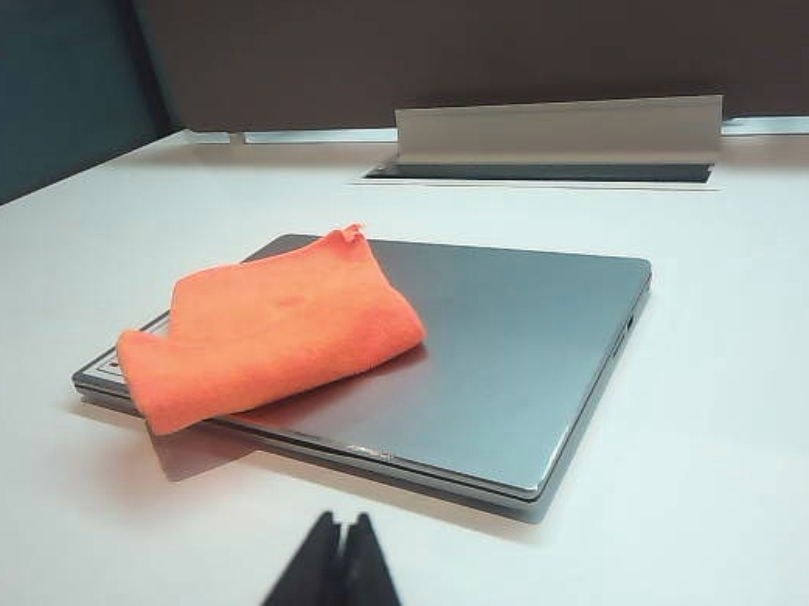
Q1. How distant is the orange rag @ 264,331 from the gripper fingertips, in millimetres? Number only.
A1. 332

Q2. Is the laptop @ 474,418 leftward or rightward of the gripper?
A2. right

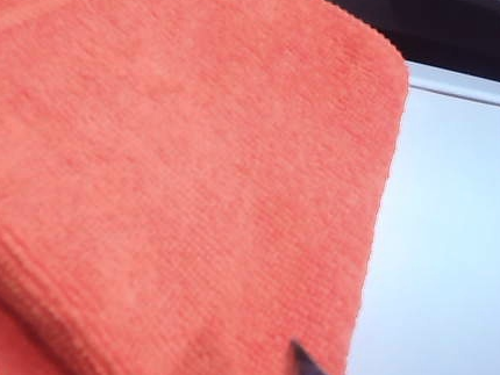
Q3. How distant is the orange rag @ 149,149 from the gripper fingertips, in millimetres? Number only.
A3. 64

